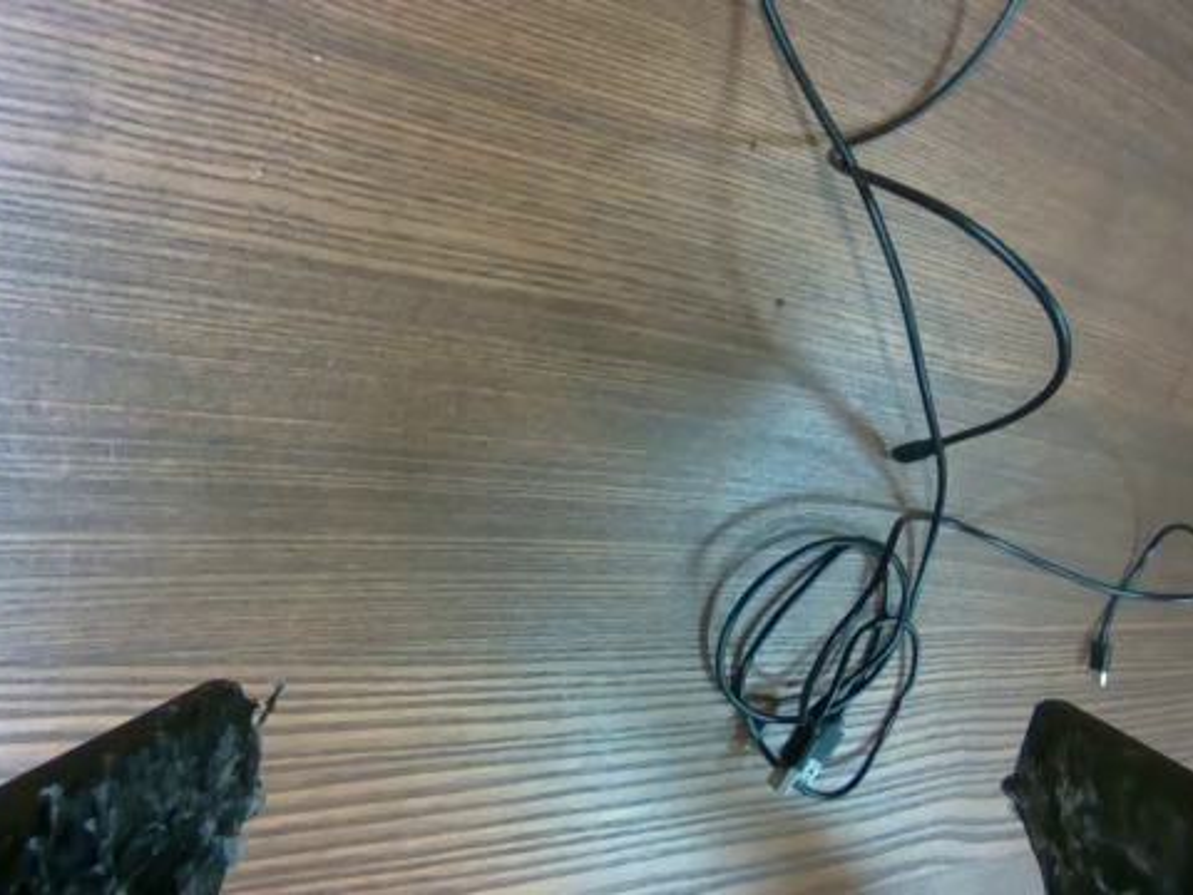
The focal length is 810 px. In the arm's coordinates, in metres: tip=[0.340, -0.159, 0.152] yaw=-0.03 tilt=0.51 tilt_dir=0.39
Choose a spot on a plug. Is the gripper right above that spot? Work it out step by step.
Plug: pixel (813, 742)
Spot straight below the gripper: (389, 433)
Offset right in the picture ≈ 0.168 m
Offset up in the picture ≈ -0.154 m
Picture right, in the arm's axes = (cos(yaw), sin(yaw)) = (cos(-0.03), sin(-0.03)) = (1.000, -0.030)
Picture up, in the arm's axes = (-sin(yaw), cos(yaw)) = (0.030, 1.000)
Move = offset right × picture right + offset up × picture up = 0.168 × (1.000, -0.030) + (-0.154) × (0.030, 1.000) = (0.163, -0.159) m
New position = tip + move = (0.340, -0.159) + (0.163, -0.159) = (0.503, -0.318) m
Length of the move = √(0.163² + (-0.159)²) = 0.228 m
Lined up (within 0.02 m)? 0.228 ≥ 0.02, so no
